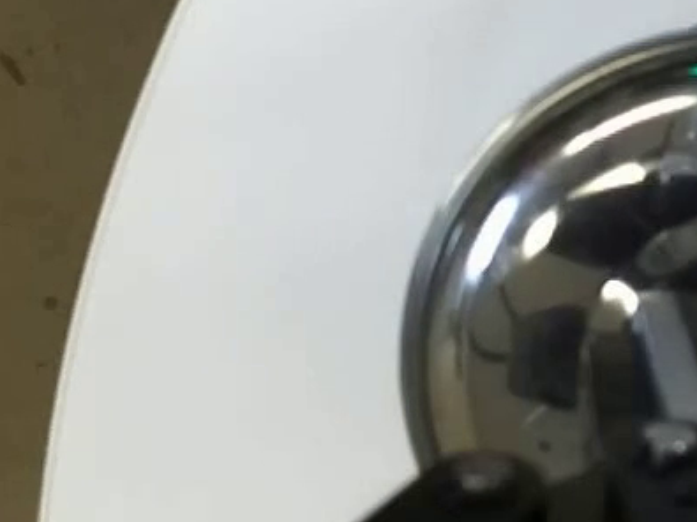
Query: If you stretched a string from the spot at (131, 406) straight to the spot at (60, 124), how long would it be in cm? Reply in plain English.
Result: The straight-line distance between the spot at (131, 406) and the spot at (60, 124) is 80.6 centimeters.
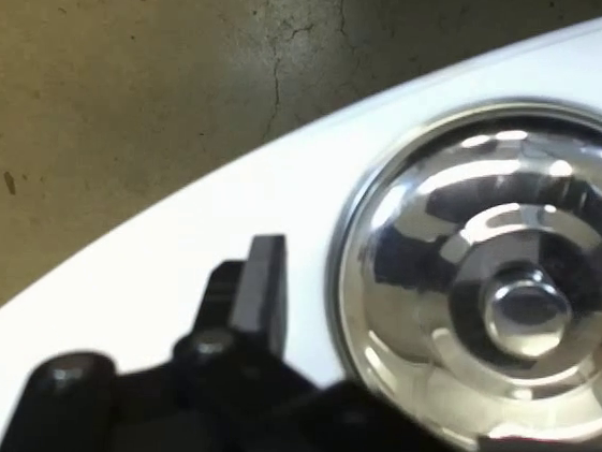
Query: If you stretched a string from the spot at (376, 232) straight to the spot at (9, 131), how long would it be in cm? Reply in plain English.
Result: The straight-line distance between the spot at (376, 232) and the spot at (9, 131) is 90.9 centimeters.
